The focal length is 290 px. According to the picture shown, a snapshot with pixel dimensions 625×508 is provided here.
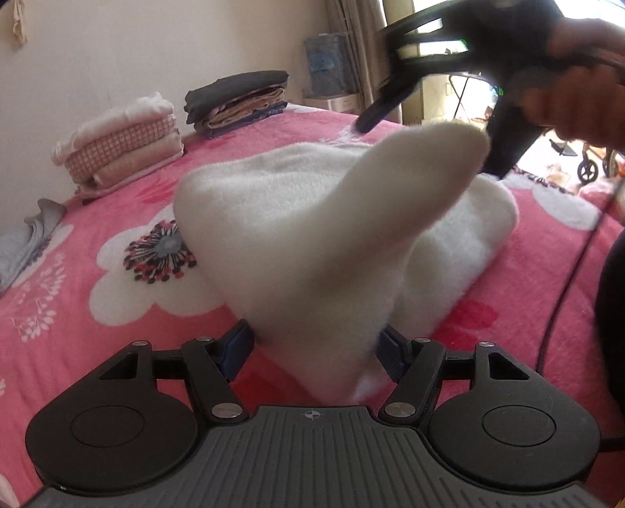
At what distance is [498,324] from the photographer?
0.578 ft

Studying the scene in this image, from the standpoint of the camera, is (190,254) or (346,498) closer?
(346,498)

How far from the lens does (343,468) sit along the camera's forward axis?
0.144 feet

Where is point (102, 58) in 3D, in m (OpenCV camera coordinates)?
(-1.048, -0.983, 0.902)

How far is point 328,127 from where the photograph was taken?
53.4 cm

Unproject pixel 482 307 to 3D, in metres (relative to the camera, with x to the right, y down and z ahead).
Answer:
(0.126, 0.038, 0.190)

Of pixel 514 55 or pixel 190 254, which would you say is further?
pixel 190 254

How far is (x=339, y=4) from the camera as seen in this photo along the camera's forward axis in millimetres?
1205

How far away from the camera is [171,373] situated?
0.278 feet

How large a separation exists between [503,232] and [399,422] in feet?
0.723

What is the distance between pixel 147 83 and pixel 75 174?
1.015 m

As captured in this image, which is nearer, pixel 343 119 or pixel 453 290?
pixel 453 290

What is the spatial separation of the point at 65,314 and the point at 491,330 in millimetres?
425

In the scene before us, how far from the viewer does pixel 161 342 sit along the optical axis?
213mm

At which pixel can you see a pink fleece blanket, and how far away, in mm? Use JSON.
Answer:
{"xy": [117, 281], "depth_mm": 280}

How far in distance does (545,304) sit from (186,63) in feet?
5.501

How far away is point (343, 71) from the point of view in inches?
55.67

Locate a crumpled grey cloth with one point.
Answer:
(27, 242)

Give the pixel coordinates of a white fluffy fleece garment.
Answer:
(313,235)

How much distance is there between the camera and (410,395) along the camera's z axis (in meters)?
0.067
